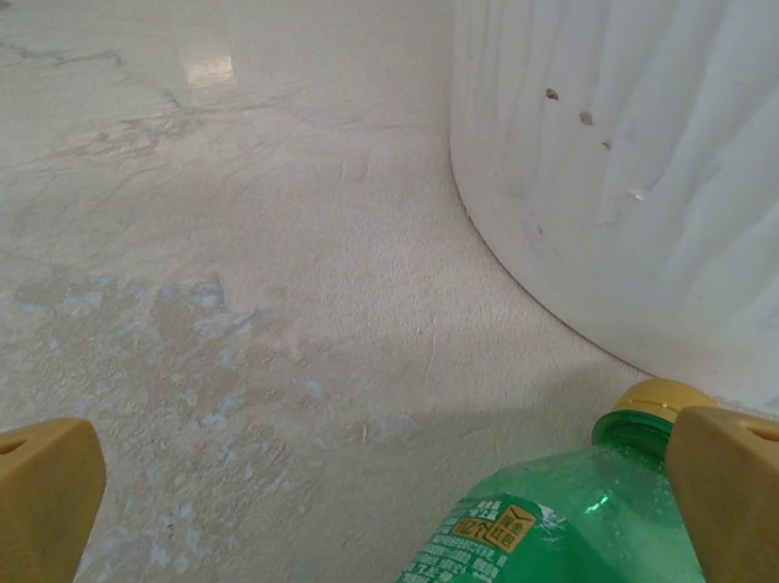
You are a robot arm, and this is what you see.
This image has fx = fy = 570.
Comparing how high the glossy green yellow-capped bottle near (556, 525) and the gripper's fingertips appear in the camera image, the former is lower.
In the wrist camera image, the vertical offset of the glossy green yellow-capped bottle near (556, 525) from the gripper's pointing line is 22 mm down.
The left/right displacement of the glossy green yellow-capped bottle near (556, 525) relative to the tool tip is 33 mm to the right.
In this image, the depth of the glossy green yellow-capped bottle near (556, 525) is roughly 104 mm.
